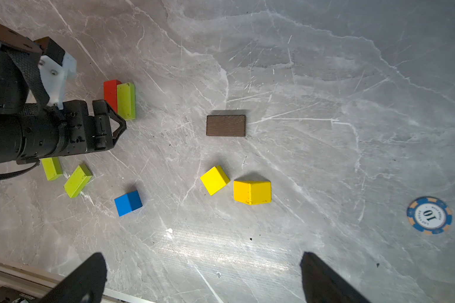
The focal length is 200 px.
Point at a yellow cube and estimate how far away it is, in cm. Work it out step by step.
Location: (215, 180)
Opposite edges: (205, 186), (224, 172)
Span in pixels = sqrt((224 - 205)^2 + (186 - 172)^2) = 24 px
Actual span: about 3.4 cm
Distance = focal length * actual span / span in pixels = 200 * 3.4 / 24 = 28.3 cm
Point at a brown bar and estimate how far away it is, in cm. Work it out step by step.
Location: (223, 124)
Opposite edges: (206, 125), (245, 125)
Span in pixels = 245 - 206 = 39 px
Actual span: about 5.9 cm
Distance = focal length * actual span / span in pixels = 200 * 5.9 / 39 = 30.3 cm
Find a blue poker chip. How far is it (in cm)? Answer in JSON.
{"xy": [430, 214], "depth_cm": 23.3}
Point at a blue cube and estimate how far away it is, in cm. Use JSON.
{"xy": [127, 203], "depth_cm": 33.6}
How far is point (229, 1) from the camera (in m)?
0.319
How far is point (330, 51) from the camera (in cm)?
27.3
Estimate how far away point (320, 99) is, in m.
0.275
